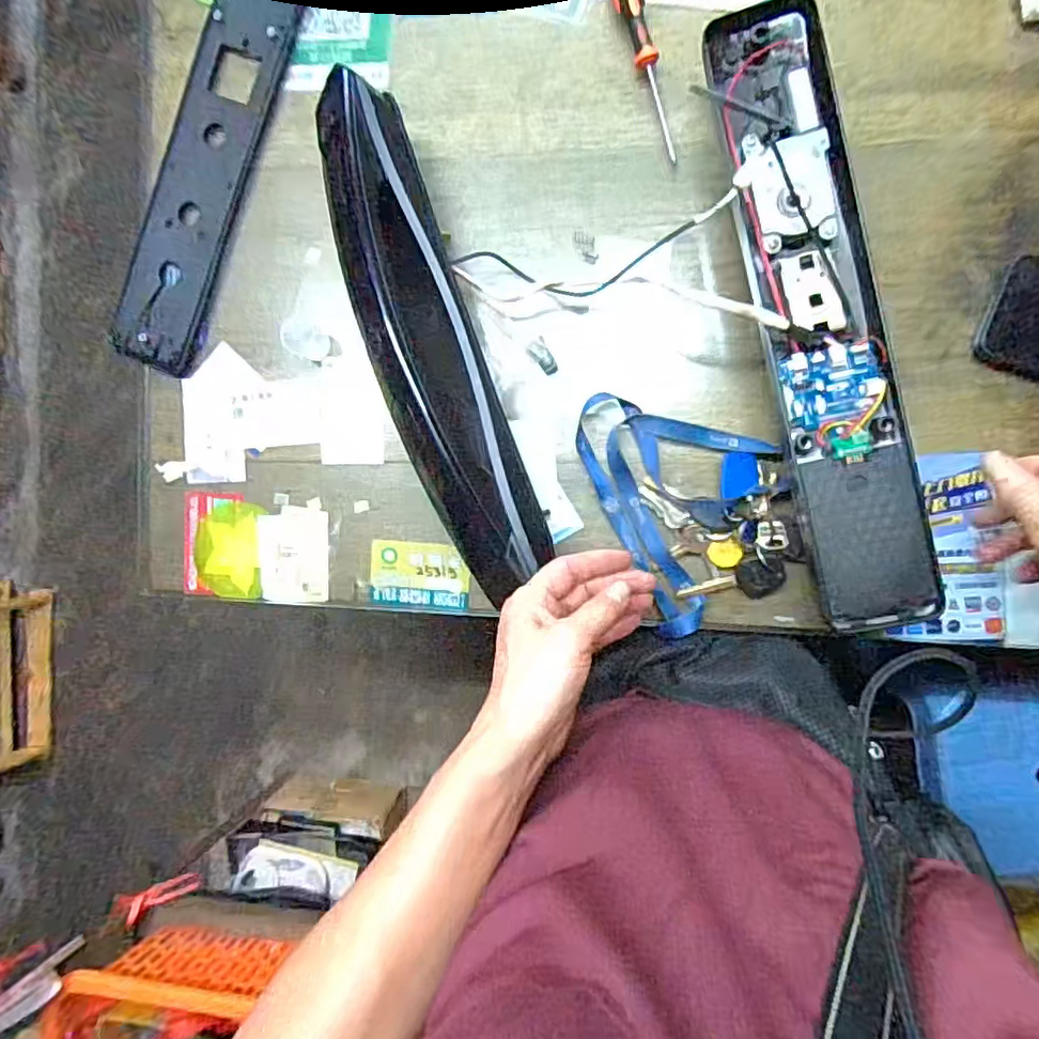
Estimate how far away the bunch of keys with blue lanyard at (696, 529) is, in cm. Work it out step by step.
Opposite edges: (679, 419), (679, 637)
True size ≈ 16.5 cm
Size in pixels = 637 − 419 = 218 px
Focal length ≈ 620 px
Distance from the camera = focal length × true size ÷ size in pixels = 620 × 16.5 ÷ 218 = 46.9 cm
